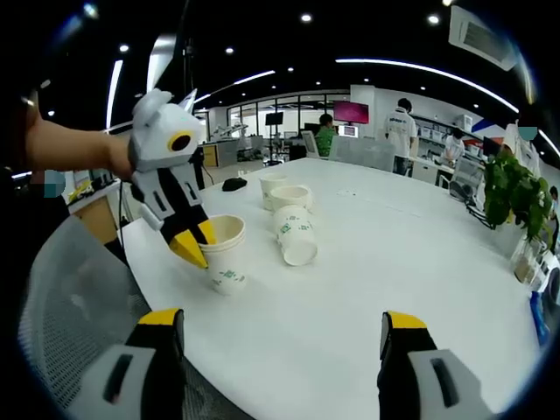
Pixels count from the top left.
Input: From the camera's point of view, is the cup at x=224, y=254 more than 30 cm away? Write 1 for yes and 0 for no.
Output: 0
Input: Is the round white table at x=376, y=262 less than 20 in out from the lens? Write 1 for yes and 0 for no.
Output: 1
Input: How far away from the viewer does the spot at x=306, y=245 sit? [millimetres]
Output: approx. 271 mm
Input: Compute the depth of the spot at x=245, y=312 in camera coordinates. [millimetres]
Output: approx. 212 mm
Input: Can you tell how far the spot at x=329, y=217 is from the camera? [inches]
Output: approx. 17.3 in
